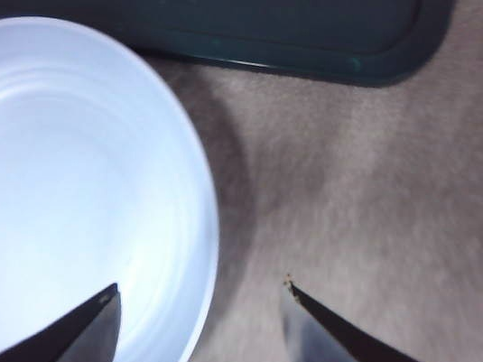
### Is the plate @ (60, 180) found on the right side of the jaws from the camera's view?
No

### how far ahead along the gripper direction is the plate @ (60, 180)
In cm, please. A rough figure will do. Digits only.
10

